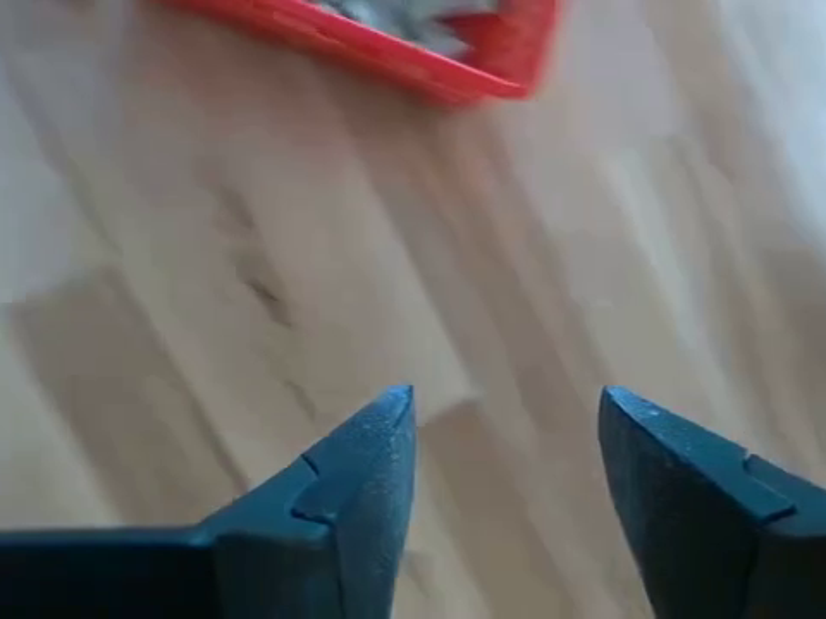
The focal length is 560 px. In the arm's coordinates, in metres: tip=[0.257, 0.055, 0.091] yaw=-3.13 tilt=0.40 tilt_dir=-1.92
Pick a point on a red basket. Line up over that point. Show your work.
Red basket: at (518, 50)
Going straight down, the gripper lands at: (448, 363)
Gap right in the picture ≈ 0.017 m
Gap up in the picture ≈ 0.103 m
Picture right, in the arm's axes = (cos(yaw), sin(yaw)) = (cos(-3.13), sin(-3.13)) = (-1.000, -0.012)
Picture up, in the arm's axes = (-sin(yaw), cos(yaw)) = (0.012, -1.000)
Move = gap right * picture right + gap up * picture up = 0.017 * (-1.000, -0.012) + 0.103 * (0.012, -1.000) = (-0.016, -0.103) m
New position = tip + move = (0.257, 0.055) + (-0.016, -0.103) = (0.241, -0.048) m
Distance to move = sqrt((-0.016)^2 + (-0.103)^2) = 0.104 m
Lined up already (within 0.02 m)? 0.104 >= 0.02, so no
